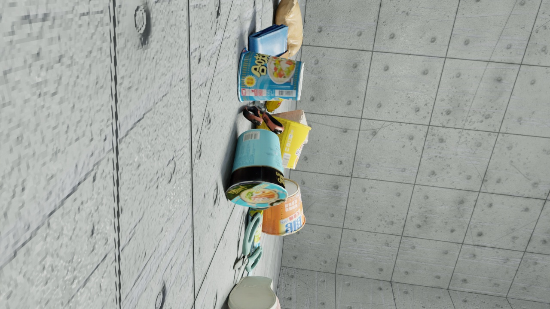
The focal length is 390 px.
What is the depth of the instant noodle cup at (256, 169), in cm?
72.1
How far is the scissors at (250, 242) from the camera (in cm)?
94.3
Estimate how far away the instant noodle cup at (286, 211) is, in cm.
111.5
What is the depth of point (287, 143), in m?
0.900
